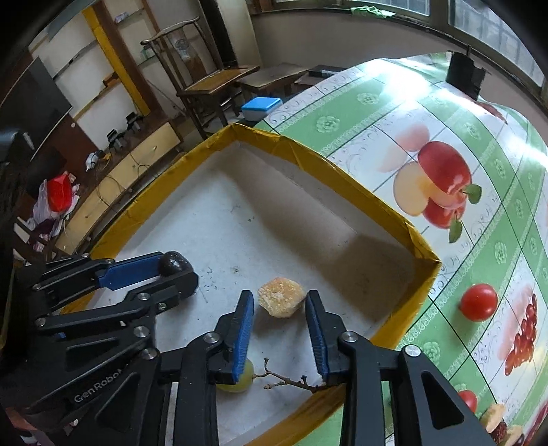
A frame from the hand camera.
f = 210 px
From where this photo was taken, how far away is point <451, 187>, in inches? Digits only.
5.0
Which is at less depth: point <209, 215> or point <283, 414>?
point <283, 414>
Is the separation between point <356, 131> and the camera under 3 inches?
No.
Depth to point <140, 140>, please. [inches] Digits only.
44.7
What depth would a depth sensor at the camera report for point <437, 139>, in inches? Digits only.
5.2
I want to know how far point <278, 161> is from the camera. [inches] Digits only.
6.0
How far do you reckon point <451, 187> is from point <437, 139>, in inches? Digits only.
1.8
